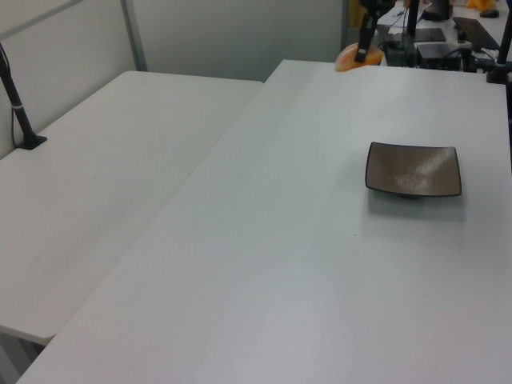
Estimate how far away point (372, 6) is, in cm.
110.0
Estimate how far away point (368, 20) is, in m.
1.115
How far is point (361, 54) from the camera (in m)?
1.175
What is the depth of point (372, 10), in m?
1.104
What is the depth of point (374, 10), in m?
1.104
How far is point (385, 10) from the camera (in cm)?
110.8
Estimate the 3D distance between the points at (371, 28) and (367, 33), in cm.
1.4
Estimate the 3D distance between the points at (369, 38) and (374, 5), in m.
0.071
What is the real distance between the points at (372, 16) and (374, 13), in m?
0.008
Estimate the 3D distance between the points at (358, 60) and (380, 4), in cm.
14.2
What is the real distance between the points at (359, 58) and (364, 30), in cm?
8.6
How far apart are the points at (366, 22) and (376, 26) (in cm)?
3.3
